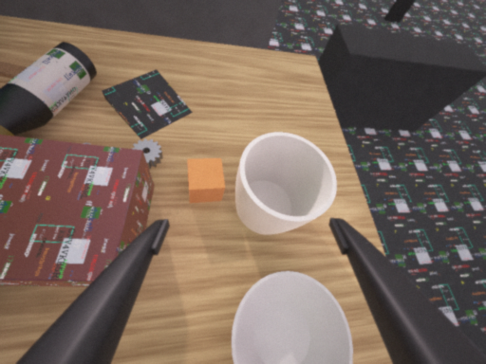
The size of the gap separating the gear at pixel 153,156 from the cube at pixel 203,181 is 0.038 m.
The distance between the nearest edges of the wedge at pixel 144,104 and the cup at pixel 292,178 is 0.134 m.
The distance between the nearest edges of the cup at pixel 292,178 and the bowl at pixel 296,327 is 0.039 m.
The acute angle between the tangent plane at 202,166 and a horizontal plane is 0°.
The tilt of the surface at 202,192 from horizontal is 88°.
